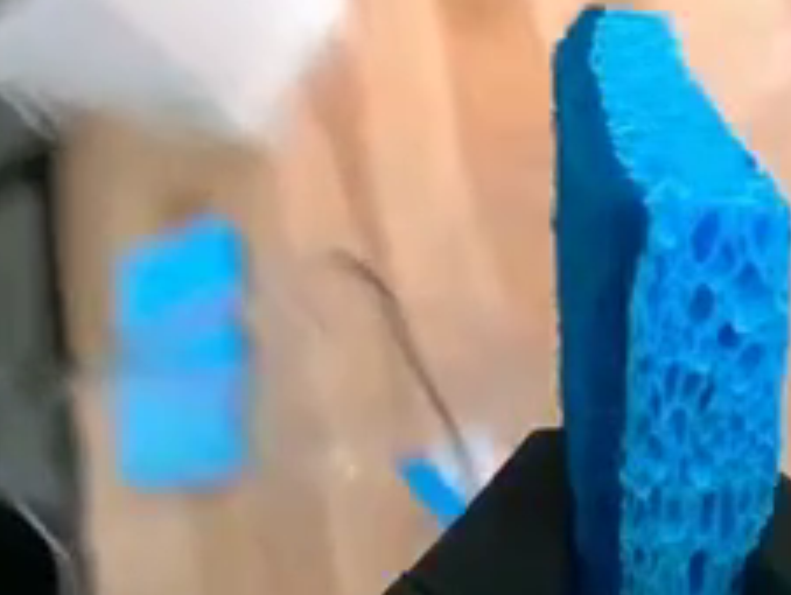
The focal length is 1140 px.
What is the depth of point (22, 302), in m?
1.990
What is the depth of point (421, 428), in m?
0.427
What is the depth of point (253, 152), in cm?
50.7
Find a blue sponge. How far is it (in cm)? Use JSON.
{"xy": [670, 201], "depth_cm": 7.4}
